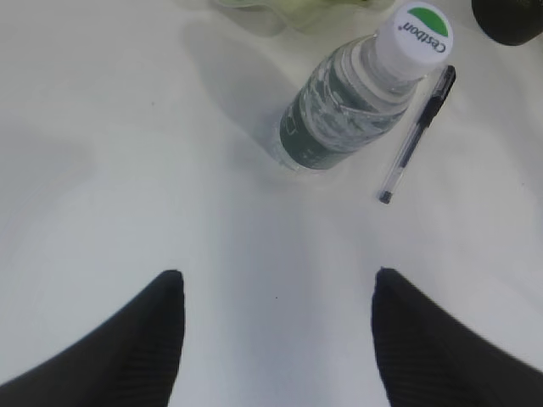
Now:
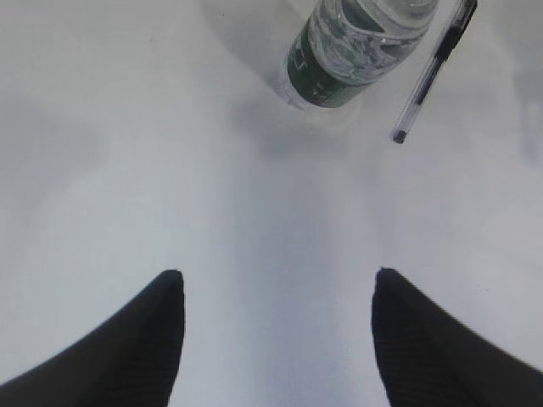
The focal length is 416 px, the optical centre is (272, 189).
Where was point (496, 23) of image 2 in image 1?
[474, 94]
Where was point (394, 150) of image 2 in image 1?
[381, 209]
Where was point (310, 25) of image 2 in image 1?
[301, 97]
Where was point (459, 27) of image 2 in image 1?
[439, 97]
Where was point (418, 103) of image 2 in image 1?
[402, 165]
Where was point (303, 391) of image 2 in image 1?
out of view
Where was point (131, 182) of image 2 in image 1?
[124, 238]
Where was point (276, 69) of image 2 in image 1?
[268, 131]
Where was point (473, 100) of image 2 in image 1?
[454, 164]
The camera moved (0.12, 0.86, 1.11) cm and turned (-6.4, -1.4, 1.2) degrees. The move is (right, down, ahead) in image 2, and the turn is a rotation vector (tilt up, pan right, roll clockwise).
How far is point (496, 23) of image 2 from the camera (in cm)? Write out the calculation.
In image 1: (474, 94)
Lens distortion: small
With the camera's turn undone = (474, 94) rotated by (6.4, 1.4, -1.2) degrees = (491, 37)
Parallax in y = 37 − 23 = 14 px
Pixels from centre = 37 − 189 = -152 px
Depth = (focal length × move down − pixels from centre × move ahead) / parallax = (416 × 0.86 − (-152) × 1.11) / 14 = (357.76 − (-168.72)) / 14 = 526.48 / 14 = 37.6 cm
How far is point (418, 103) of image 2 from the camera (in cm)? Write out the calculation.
In image 1: (402, 165)
Lens distortion: small
With the camera's turn undone = (402, 165) rotated by (6.4, 1.4, -1.2) degrees = (414, 115)
Parallax in y = 115 − 103 = 12 px
Pixels from centre = 115 − 189 = -74 px
Depth = (focal length × move down − pixels from centre × move ahead) / parallax = (416 × 0.86 − (-74) × 1.11) / 12 = (357.76 − (-82.14)) / 12 = 439.9 / 12 = 36.7 cm
